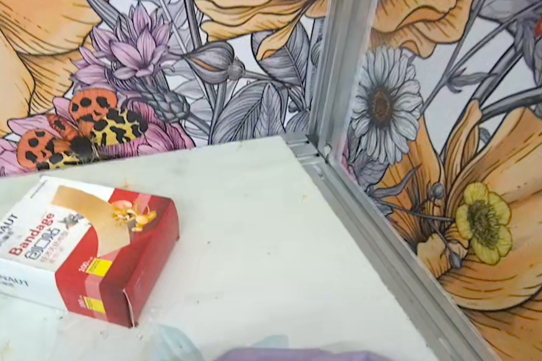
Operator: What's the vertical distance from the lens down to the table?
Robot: 27.6 centimeters.
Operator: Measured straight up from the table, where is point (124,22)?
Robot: 13.3 centimeters.
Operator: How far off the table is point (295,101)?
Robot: 2.4 centimeters.
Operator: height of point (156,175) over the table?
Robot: 0.0 centimeters.
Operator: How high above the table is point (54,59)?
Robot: 10.4 centimeters.
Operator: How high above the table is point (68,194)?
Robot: 4.3 centimeters.
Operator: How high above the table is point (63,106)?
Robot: 5.5 centimeters.
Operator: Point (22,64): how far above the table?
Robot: 10.3 centimeters.
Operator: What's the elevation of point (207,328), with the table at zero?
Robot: 0.0 centimeters.
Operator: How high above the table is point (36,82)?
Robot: 8.3 centimeters.
